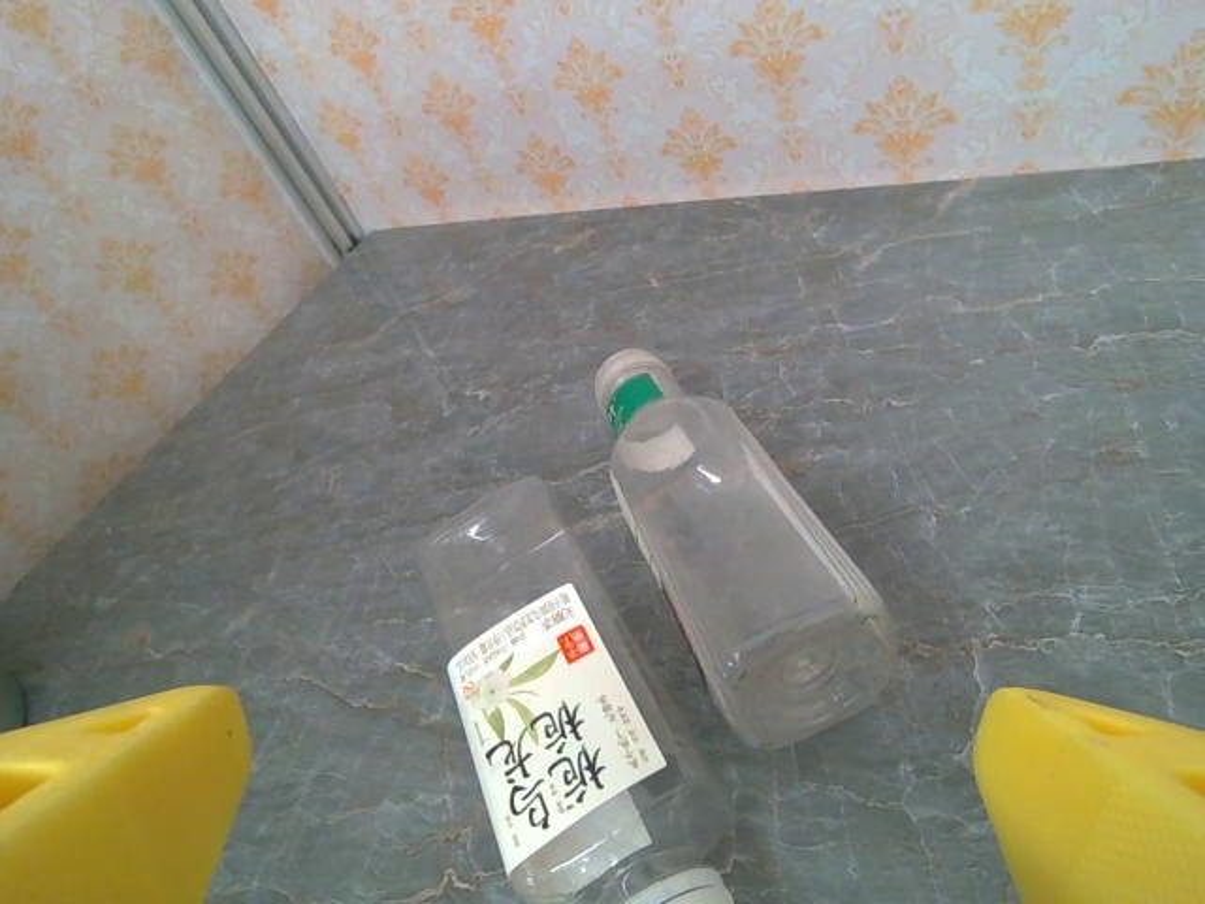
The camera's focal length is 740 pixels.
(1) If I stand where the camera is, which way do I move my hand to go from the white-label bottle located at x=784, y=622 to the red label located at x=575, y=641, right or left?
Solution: left
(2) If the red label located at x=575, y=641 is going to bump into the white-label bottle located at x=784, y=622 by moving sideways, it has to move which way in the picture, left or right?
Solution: right
